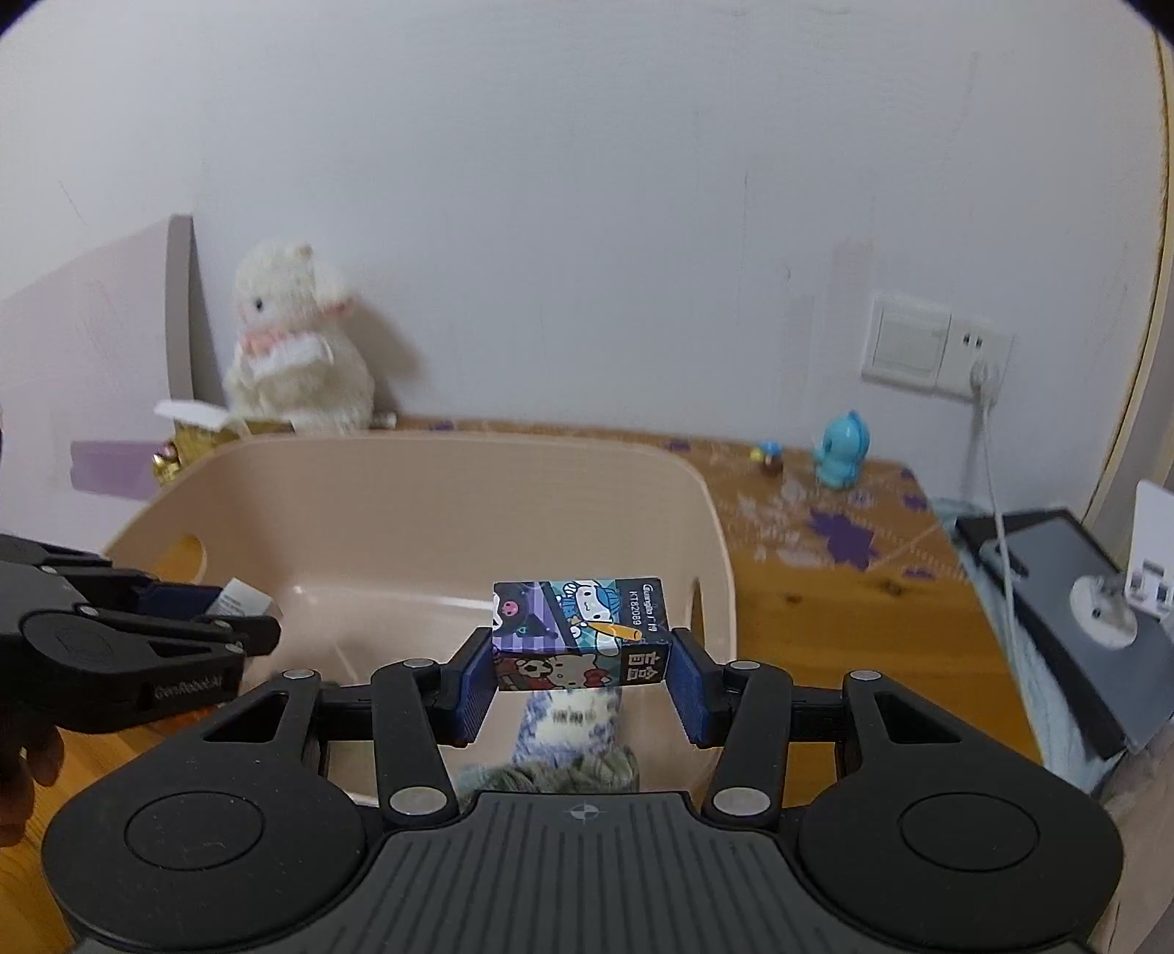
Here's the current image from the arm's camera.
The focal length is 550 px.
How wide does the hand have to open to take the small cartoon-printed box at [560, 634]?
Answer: 1.1 inches.
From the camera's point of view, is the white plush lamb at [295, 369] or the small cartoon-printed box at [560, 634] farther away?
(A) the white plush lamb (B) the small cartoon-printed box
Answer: (A) the white plush lamb
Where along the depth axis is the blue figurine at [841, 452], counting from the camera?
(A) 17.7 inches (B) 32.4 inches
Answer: (A) 17.7 inches
